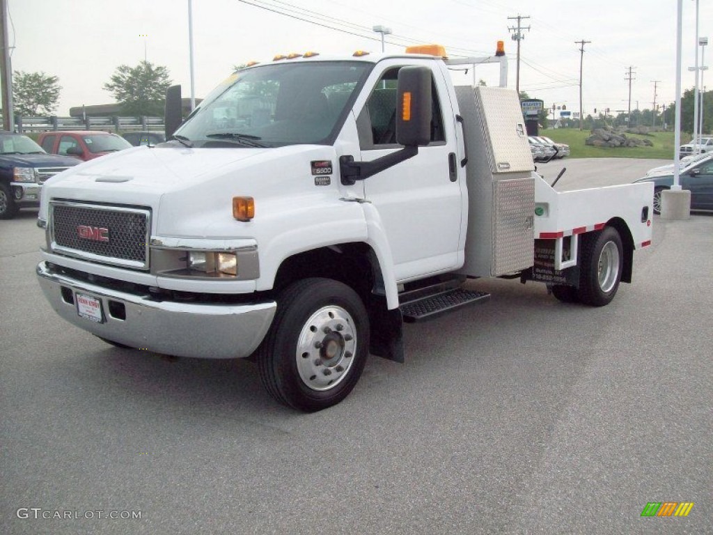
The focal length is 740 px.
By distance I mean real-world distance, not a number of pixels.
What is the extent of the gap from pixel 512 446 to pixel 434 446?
45cm

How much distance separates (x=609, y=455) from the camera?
4.18m

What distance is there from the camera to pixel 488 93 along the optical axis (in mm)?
6227

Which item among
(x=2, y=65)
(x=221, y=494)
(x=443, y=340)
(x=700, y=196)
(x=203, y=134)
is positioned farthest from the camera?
(x=2, y=65)

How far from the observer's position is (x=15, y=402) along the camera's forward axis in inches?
195

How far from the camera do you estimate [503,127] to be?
6305mm

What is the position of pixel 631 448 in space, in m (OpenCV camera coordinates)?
(1.58, 1.05, 4.27)

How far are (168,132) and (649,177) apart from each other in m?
15.4

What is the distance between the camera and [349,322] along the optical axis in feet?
16.0

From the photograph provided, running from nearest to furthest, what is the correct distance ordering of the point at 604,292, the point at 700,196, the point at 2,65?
1. the point at 604,292
2. the point at 700,196
3. the point at 2,65

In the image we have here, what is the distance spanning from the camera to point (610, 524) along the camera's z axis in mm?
3480

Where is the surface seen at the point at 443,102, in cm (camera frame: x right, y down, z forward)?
(69, -131, 587)

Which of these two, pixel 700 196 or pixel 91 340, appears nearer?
pixel 91 340

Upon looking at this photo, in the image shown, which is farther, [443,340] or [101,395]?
[443,340]

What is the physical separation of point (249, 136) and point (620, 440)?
311 centimetres

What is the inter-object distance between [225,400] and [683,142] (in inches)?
3299

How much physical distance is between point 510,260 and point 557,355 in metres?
0.90

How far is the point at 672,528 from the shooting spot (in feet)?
11.4

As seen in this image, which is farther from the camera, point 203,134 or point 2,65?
point 2,65

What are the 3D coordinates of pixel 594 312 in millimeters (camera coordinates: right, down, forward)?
(2458, 464, 7656)

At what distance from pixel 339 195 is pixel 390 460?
1776 mm

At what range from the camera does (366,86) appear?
527 cm

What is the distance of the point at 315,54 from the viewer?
5.89 meters
